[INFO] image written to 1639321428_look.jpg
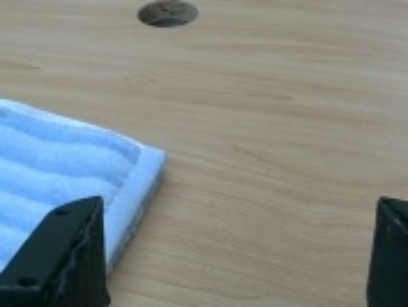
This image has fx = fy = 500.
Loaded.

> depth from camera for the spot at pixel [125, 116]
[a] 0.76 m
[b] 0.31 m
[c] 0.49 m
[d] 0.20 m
b
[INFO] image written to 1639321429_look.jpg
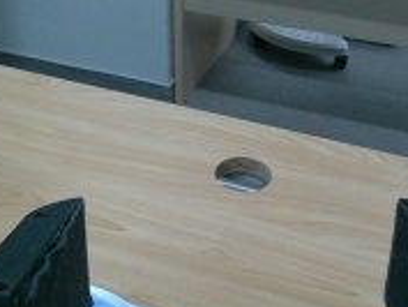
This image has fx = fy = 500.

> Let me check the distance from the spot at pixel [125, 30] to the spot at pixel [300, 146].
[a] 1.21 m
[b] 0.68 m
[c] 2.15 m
a
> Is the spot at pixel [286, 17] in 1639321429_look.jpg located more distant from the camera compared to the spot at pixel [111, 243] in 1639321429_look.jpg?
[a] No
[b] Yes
b
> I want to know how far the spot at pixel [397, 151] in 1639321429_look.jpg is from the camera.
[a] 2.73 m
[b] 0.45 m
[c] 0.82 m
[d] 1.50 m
d
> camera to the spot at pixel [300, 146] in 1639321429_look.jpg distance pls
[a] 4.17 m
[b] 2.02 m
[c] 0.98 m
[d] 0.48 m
d
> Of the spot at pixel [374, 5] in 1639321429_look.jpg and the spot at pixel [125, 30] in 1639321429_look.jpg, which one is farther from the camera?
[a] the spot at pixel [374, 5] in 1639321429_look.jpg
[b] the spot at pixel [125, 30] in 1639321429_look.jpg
b
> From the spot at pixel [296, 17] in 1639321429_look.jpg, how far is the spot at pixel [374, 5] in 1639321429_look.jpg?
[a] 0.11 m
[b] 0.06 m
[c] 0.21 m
c
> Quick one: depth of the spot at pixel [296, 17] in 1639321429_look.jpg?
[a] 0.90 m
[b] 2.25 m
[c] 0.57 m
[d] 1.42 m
d
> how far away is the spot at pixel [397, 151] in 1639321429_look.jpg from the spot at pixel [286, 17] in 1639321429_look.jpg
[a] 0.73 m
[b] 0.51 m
b
